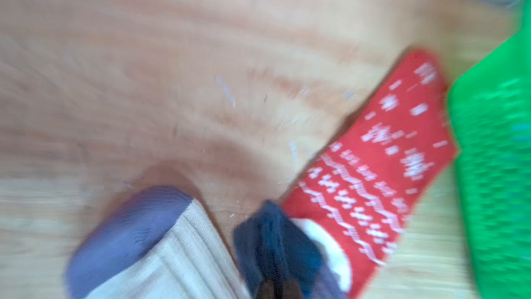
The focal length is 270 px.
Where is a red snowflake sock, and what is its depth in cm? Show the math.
Position in the image: (351, 201)
Edge pixels: (338, 137), (417, 199)
Apparent size = √((417 − 338)² + (199 − 137)²) = 100 px
Actual size ≈ 7.9 cm
Depth = focal length × actual size / apparent size = 270 × 7.9 / 100 = 21.3 cm
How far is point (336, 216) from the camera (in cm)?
20.0
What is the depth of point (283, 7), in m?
0.236
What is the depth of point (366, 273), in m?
0.198
